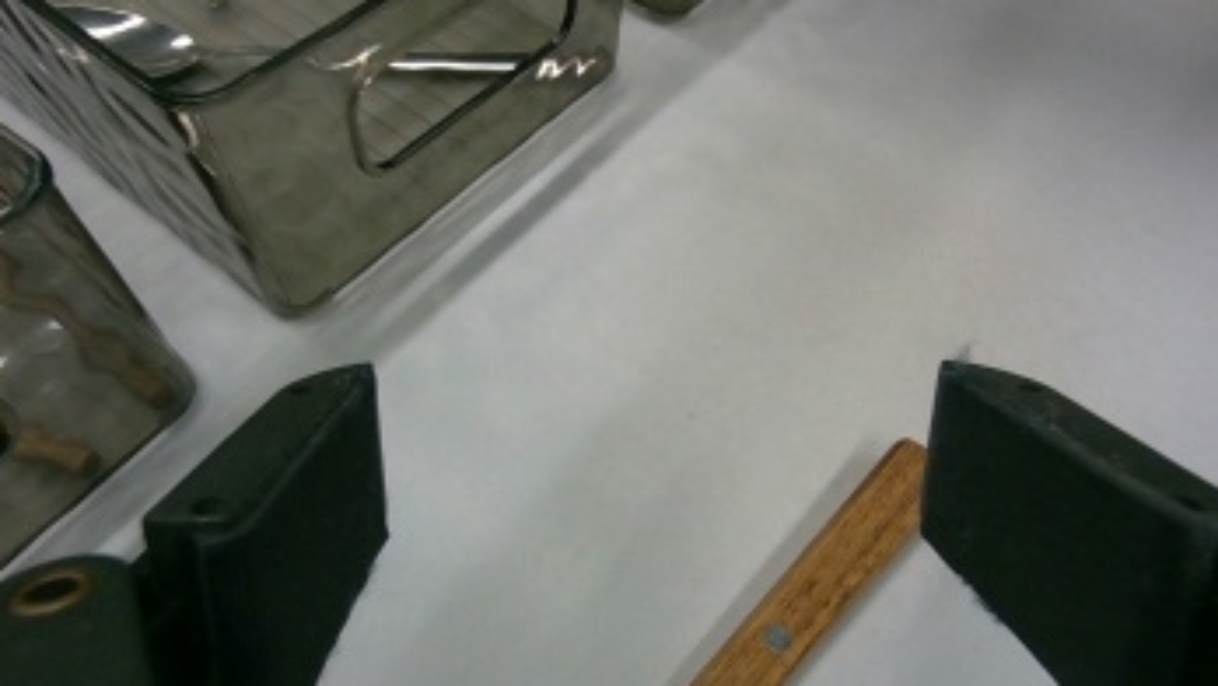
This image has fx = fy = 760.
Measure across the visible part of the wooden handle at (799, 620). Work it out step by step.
Actual size ≈ 1.4 cm
Opposite edges: (767, 593), (820, 638)
Size in the image = √((820 - 767)² + (638 - 593)²) = 70 px
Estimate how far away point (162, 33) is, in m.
0.256
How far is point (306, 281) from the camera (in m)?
0.199
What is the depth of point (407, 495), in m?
0.185
